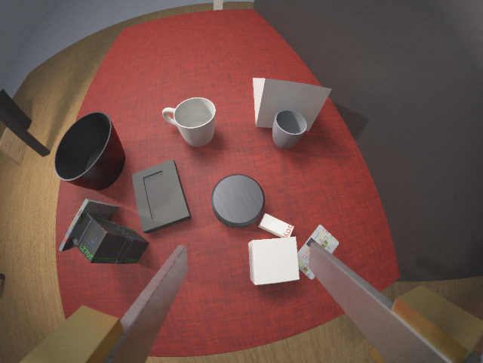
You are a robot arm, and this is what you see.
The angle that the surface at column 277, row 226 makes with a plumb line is 90°.
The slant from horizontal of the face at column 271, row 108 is 90°.
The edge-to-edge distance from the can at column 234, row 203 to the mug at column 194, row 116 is 87 millimetres.
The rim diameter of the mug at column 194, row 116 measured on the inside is 72 millimetres.
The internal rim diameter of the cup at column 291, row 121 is 55 millimetres.
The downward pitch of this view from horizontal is 67°.
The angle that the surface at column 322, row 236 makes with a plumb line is 90°.
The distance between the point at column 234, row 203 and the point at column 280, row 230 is 85 millimetres.
